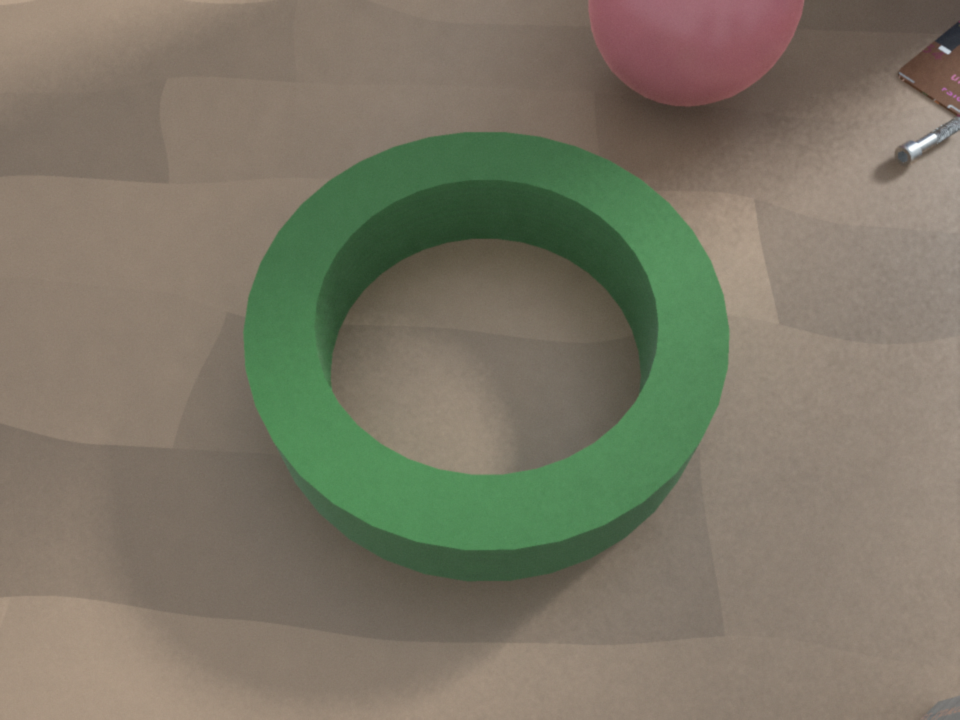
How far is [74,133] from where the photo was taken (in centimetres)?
24.9

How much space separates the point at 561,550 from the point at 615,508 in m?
0.014

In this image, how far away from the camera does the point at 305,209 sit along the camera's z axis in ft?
0.677

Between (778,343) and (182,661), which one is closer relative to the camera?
(182,661)

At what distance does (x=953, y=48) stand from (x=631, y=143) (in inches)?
4.24

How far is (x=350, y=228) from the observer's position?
204mm

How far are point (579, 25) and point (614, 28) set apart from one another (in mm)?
50

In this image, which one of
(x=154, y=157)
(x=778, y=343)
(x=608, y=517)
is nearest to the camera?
(x=608, y=517)

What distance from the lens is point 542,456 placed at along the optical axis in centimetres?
20.2

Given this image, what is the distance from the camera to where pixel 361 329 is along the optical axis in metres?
0.219

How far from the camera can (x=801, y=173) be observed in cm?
24.3

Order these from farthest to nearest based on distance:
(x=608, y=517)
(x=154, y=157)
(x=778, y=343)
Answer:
(x=154, y=157)
(x=778, y=343)
(x=608, y=517)

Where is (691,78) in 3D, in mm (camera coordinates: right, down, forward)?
(54, -72, 224)

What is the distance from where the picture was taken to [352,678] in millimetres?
179

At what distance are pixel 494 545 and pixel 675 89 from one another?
133 millimetres

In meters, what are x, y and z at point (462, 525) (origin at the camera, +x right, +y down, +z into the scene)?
(-0.003, 0.032, 0.170)

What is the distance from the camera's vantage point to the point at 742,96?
0.841ft

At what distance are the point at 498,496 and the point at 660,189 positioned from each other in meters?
0.110

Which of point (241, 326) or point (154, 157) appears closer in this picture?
point (241, 326)

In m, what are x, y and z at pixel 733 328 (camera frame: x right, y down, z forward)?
(0.064, -0.008, 0.219)

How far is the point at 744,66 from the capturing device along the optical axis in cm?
22.2

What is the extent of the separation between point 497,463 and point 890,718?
0.096 meters

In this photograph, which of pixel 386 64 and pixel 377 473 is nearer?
pixel 377 473
